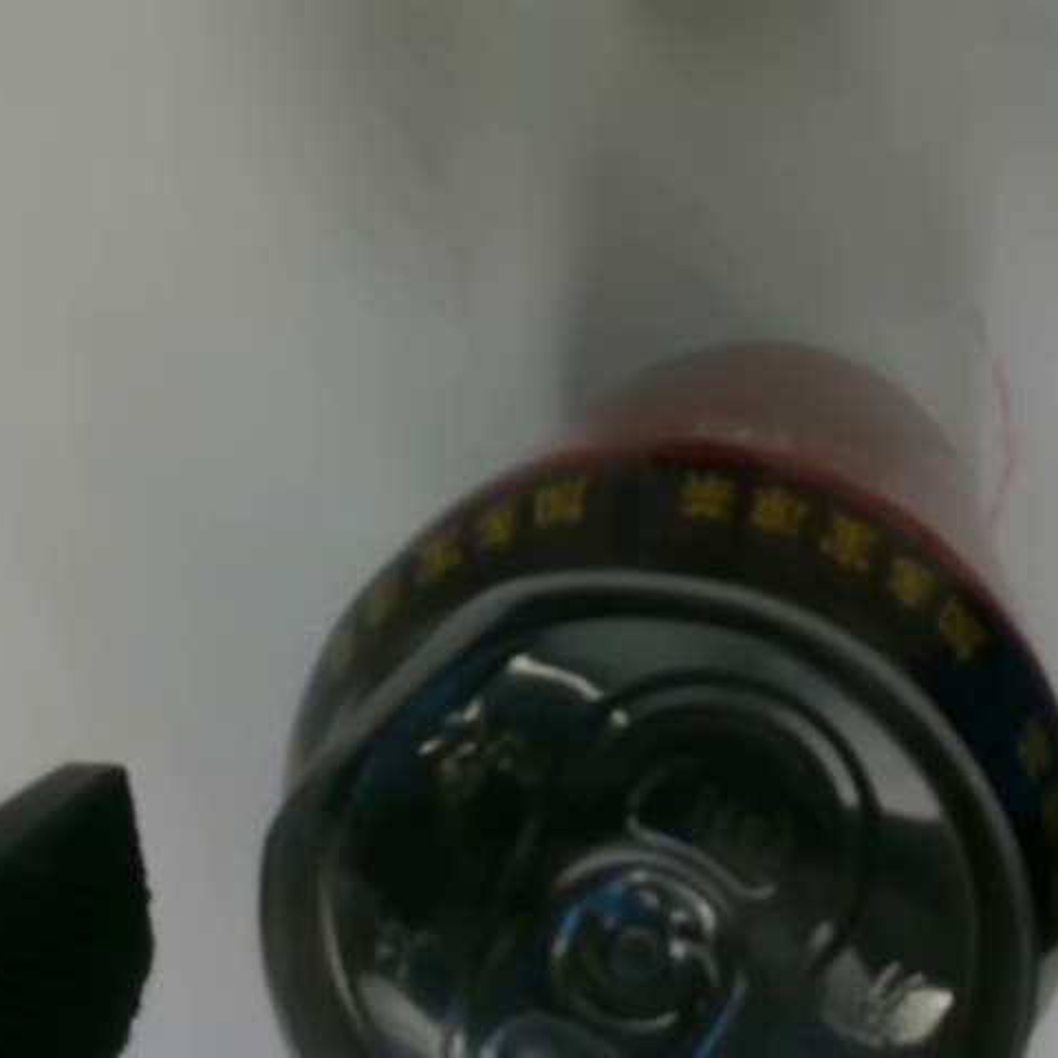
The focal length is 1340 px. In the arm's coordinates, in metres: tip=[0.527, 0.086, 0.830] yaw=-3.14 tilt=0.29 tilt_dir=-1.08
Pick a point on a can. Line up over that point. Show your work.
Can: at (679, 730)
Where the gripper would land: (689, 864)
Error right in the picture: about 0.001 m
Error up in the picture: about 0.020 m
Picture right, in the arm's axes = (cos(yaw), sin(yaw)) = (cos(-3.14), sin(-3.14)) = (-1.000, -0.002)
Picture up, in the arm's axes = (-sin(yaw), cos(yaw)) = (0.002, -1.000)
Move = error right * picture right + error up * picture up = 0.001 * (-1.000, -0.002) + 0.020 * (0.002, -1.000) = (-0.001, -0.020) m
New position = tip + move = (0.527, 0.086) + (-0.001, -0.020) = (0.526, 0.066) m
Distance to move = sqrt((-0.001)^2 + (-0.020)^2) = 0.02002 m
Lined up before the move (within 0.02 m)? 0.02002 >= 0.02, so no
